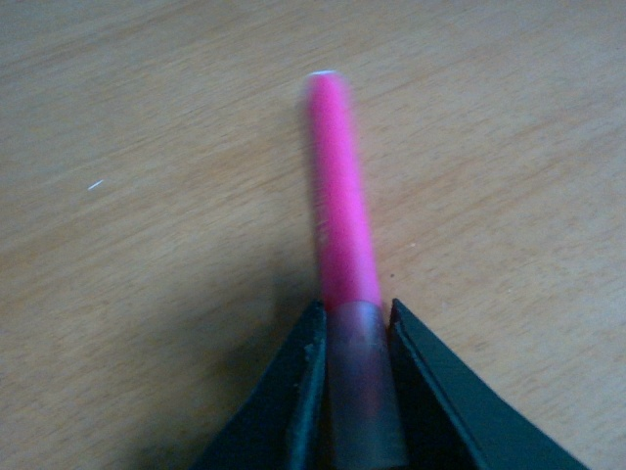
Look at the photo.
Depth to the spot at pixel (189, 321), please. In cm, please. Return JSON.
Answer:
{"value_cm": 11.3}
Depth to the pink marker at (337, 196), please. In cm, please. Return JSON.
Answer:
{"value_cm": 11.7}
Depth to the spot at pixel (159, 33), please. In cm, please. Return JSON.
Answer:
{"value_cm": 19.7}
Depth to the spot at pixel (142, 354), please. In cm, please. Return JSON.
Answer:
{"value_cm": 10.9}
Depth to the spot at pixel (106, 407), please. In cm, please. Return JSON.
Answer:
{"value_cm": 10.2}
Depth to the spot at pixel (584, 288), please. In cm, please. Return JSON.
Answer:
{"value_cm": 10.9}
